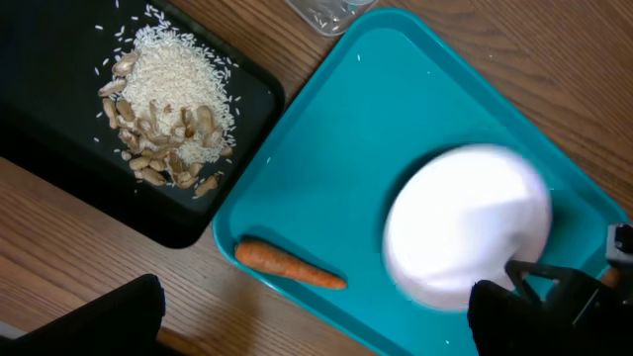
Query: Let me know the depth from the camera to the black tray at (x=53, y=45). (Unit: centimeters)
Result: 28.2 centimeters
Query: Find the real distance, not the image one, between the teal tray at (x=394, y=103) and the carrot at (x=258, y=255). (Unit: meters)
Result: 0.204 meters
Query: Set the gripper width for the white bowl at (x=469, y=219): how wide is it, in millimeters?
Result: 192 millimeters
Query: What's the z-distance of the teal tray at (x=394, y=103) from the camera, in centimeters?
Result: 32.4 centimeters
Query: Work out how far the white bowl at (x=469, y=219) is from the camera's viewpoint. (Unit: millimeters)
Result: 355 millimeters
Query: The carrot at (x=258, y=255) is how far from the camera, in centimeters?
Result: 31.7 centimeters
